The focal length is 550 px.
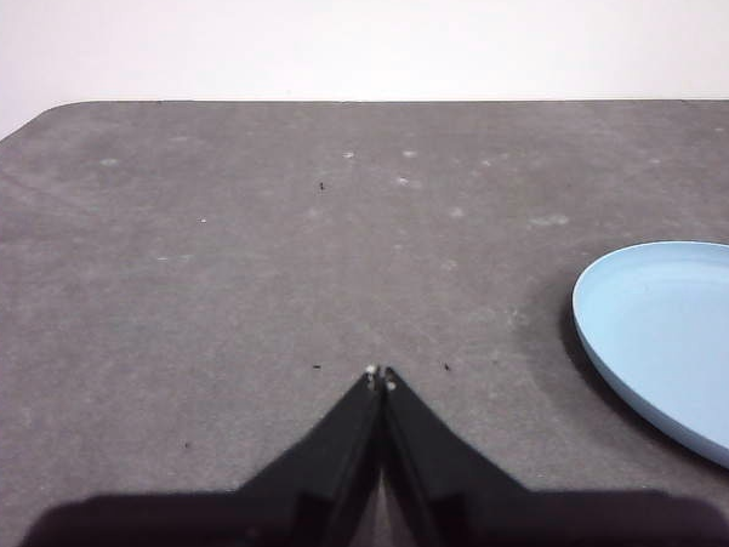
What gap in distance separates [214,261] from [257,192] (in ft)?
0.395

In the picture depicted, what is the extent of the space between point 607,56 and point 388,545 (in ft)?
2.383

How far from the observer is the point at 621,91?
76.7 centimetres

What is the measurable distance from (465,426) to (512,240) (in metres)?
0.201

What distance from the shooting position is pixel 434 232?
17.51 inches

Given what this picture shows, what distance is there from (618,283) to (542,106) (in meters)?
0.452

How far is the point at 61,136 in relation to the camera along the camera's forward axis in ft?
2.036

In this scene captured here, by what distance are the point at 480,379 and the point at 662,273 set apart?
0.167 m

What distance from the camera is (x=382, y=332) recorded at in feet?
1.105

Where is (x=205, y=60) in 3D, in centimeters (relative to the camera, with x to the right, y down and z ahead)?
(-20.4, -27.4, 71.8)

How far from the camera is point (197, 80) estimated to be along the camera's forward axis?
0.730 meters

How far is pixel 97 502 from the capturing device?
0.188ft

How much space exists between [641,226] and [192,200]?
383 mm

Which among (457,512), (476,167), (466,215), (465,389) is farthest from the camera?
(476,167)

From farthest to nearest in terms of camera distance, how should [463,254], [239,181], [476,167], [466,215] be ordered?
1. [476,167]
2. [239,181]
3. [466,215]
4. [463,254]

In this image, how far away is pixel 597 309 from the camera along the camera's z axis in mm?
341

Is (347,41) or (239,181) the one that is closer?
(239,181)

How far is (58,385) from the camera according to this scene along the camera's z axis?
298 millimetres

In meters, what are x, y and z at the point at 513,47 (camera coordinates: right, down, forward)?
(0.198, -0.299, 0.728)

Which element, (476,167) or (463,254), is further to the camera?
(476,167)

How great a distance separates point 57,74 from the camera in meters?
0.715

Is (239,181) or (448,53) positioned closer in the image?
(239,181)

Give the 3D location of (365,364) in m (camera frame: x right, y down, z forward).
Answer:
(0.001, 0.052, 0.312)
